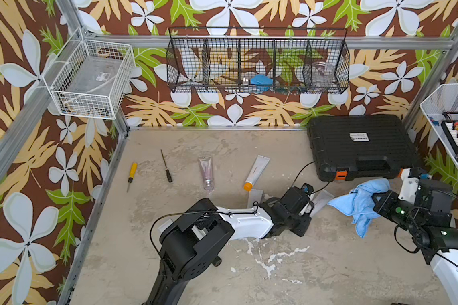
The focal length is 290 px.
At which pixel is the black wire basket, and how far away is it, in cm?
(214, 60), 100.5 cm
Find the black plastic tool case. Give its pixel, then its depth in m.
(349, 146), 1.102 m
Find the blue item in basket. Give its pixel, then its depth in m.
(262, 81), 0.963 m
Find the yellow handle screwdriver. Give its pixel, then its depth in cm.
(134, 167), 109.3 cm
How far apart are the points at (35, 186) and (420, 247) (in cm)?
91.0
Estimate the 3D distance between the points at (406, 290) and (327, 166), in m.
0.429
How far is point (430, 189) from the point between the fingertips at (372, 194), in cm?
21.7
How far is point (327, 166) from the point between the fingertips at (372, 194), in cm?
22.2
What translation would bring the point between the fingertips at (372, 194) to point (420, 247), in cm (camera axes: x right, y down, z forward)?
-0.9, 7.2, -24.4
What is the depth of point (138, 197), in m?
1.029
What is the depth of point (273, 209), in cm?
77.8
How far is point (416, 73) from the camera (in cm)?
107.4
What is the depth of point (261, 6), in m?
0.879
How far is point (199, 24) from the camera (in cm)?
92.1
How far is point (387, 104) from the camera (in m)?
1.186
